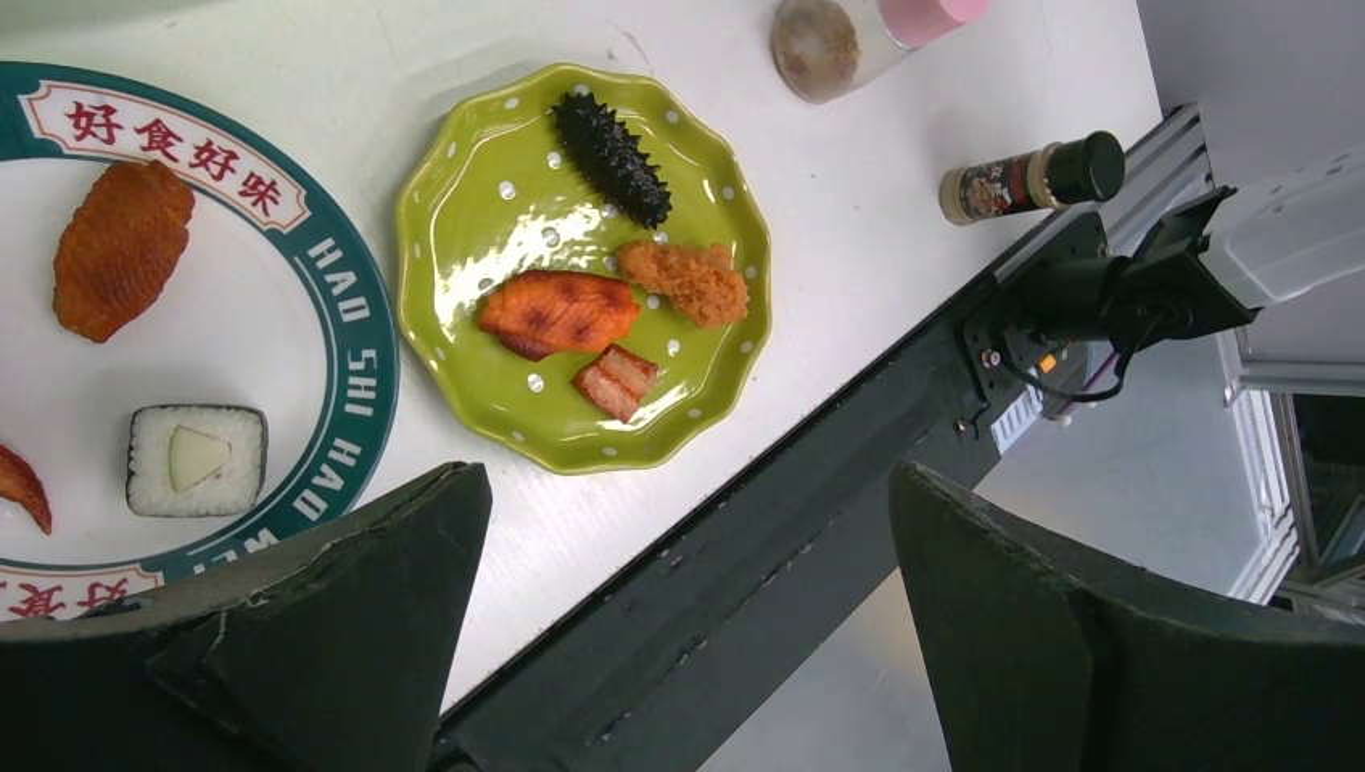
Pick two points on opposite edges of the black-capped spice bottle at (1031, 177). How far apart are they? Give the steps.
True size ~ 3.4 cm
Edge pixels: (1026, 155), (1039, 208)
Apparent size = sqrt((1039 - 1026)**2 + (208 - 155)**2) = 55 px
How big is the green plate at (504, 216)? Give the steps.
True size ~ 19.1 cm
Edge pixels: (580, 67), (587, 471)
Apparent size = sqrt((587 - 580)**2 + (471 - 67)**2) = 404 px
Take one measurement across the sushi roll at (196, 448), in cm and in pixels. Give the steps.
True size ~ 4.1 cm
Edge pixels: (196, 406), (196, 517)
Apparent size = 517 - 406 = 111 px
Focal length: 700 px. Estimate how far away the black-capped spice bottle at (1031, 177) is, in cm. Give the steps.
Distance = focal length * true size / apparent size = 700 * 3.4 / 55 = 43.3 cm
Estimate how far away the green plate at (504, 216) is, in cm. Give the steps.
Distance = focal length * true size / apparent size = 700 * 19.1 / 404 = 33.1 cm
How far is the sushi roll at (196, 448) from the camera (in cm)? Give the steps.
Distance = focal length * true size / apparent size = 700 * 4.1 / 111 = 25.9 cm
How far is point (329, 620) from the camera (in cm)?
8.6
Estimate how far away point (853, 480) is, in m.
0.463
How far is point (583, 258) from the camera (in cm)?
34.7
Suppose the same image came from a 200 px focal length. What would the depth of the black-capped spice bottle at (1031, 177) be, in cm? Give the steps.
Distance = focal length * true size / apparent size = 200 * 3.4 / 55 = 12.4 cm
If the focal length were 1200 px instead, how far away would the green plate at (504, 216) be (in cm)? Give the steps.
Distance = focal length * true size / apparent size = 1200 * 19.1 / 404 = 56.7 cm
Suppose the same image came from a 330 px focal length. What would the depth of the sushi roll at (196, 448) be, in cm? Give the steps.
Distance = focal length * true size / apparent size = 330 * 4.1 / 111 = 12.2 cm
